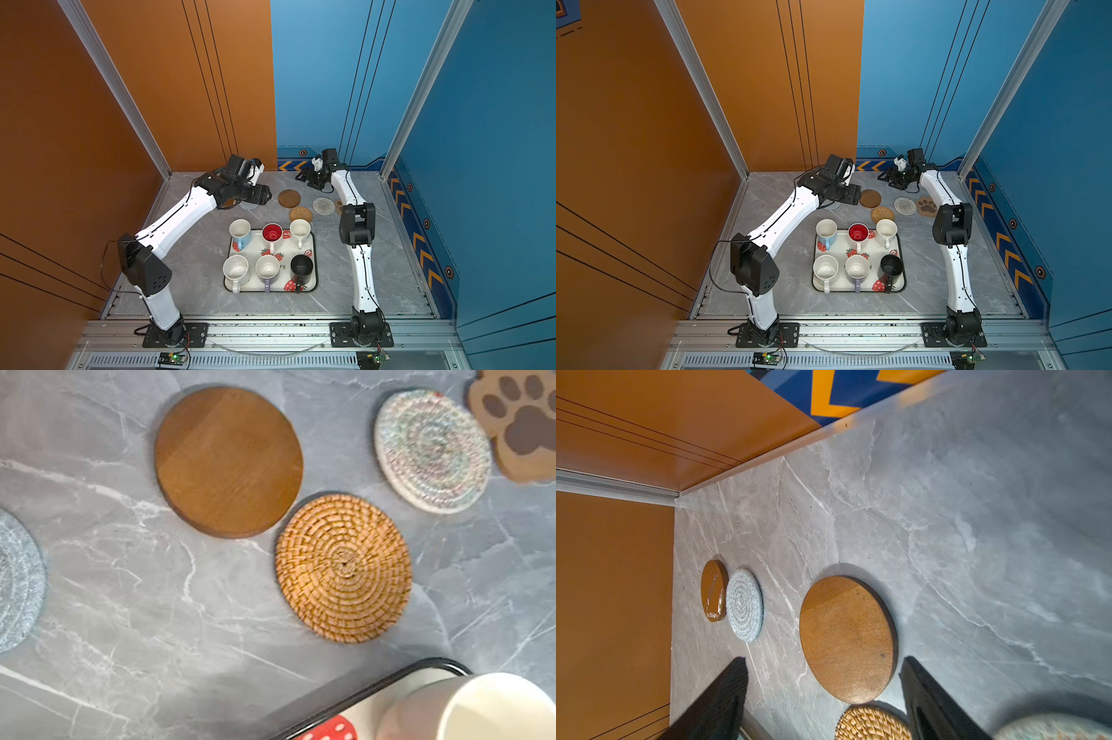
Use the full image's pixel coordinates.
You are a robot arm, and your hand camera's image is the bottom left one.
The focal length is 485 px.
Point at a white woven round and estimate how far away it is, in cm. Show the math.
Location: (431, 451)
Endpoints: (382, 401), (479, 498)
Span in the image = √((479 − 382)² + (498 − 401)²) = 137 px
Real span ≈ 11.0 cm
Distance = focal length × real span / span in the image = 485 × 11.0 / 137 = 38.9 cm
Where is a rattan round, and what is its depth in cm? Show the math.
Location: (342, 568)
Endpoints: (302, 504), (386, 631)
Span in the image = √((386 − 302)² + (631 − 504)²) = 152 px
Real span ≈ 10.9 cm
Distance = focal length × real span / span in the image = 485 × 10.9 / 152 = 34.8 cm
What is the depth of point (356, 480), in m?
0.388
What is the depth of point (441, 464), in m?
0.402
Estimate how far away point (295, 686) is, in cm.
34.1
